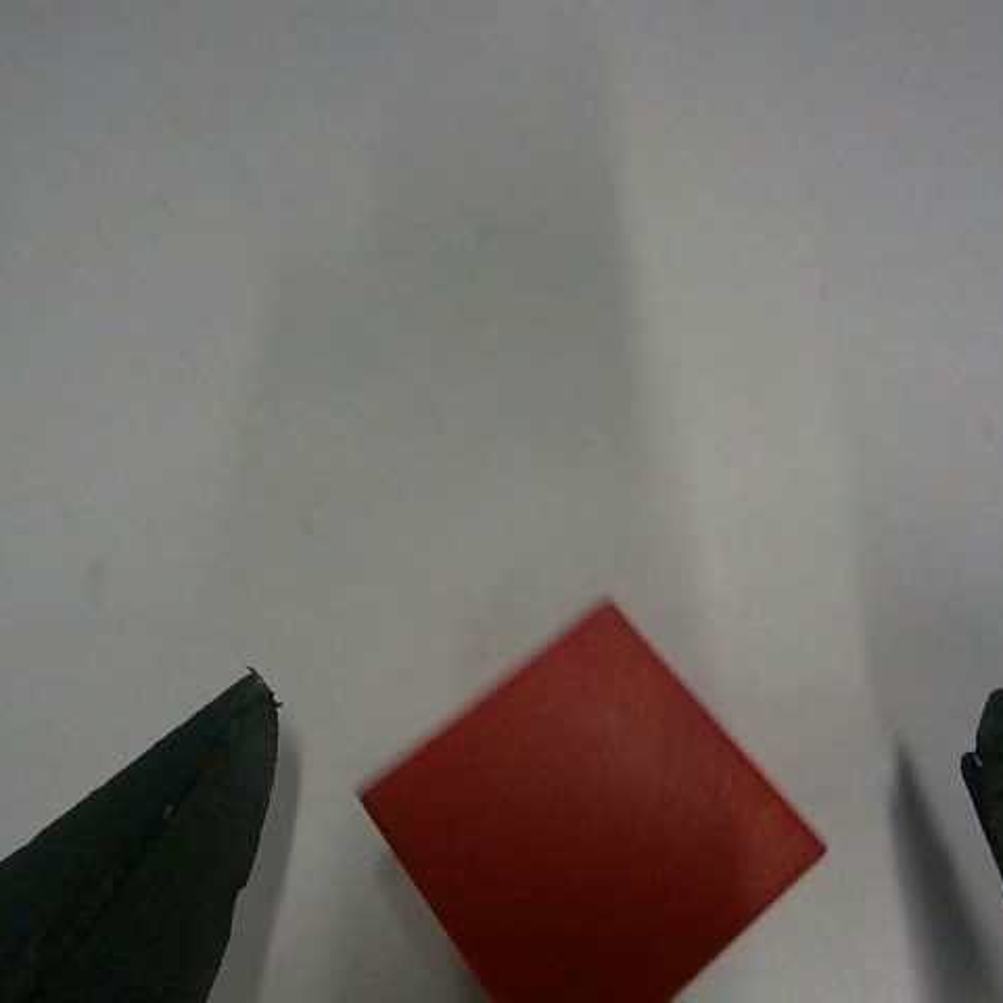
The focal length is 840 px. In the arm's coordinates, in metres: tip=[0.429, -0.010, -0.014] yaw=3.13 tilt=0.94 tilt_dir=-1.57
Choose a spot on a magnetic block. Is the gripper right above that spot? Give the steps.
Magnetic block: pixel (594, 826)
Where the gripper would land: (626, 713)
Error right in the picture: about -0.004 m
Error up in the picture: about -0.014 m
Picture right, in the arm's axes = (cos(yaw), sin(yaw)) = (cos(3.13), sin(3.13)) = (-1.000, 0.012)
Picture up, in the arm's axes = (-sin(yaw), cos(yaw)) = (-0.012, -1.000)
Move = error right * picture right + error up * picture up = -0.004 * (-1.000, 0.012) + (-0.014) * (-0.012, -1.000) = (0.004, 0.014) m
New position = tip + move = (0.429, -0.010) + (0.004, 0.014) = (0.433, 0.004) m
Length of the move = sqrt(0.004^2 + 0.014^2) = 0.015 m
Lined up (within 0.02 m)? 0.015 < 0.02, so yes
